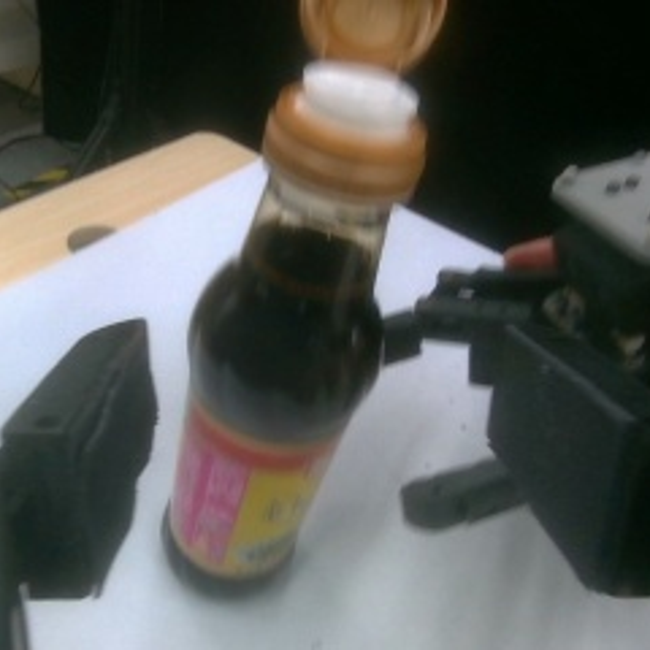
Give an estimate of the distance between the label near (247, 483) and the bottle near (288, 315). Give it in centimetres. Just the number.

7

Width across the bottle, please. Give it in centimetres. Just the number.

6

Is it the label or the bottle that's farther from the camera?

label

